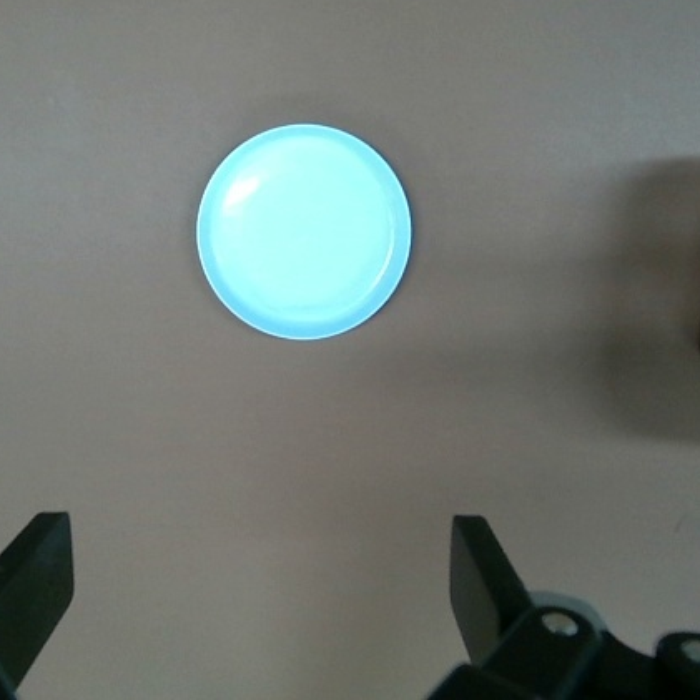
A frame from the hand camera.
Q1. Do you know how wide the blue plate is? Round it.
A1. It's about 7 inches across.

